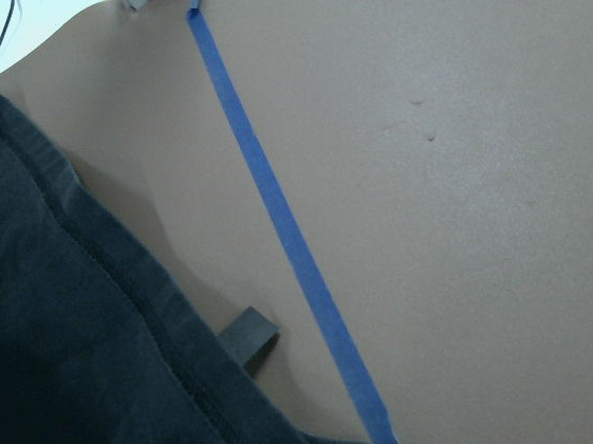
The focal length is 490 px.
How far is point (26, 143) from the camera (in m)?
0.29
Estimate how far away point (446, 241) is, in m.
0.19
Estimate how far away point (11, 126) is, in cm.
29.8
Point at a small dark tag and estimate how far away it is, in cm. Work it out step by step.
Position in the image: (248, 334)
Endpoints: (233, 358), (268, 319)
Span in the image = √((268 - 233)² + (358 - 319)²) = 52 px
True span ≈ 2.1 cm
Depth = focal length × true span / span in the image = 490 × 2.1 / 52 = 19.8 cm
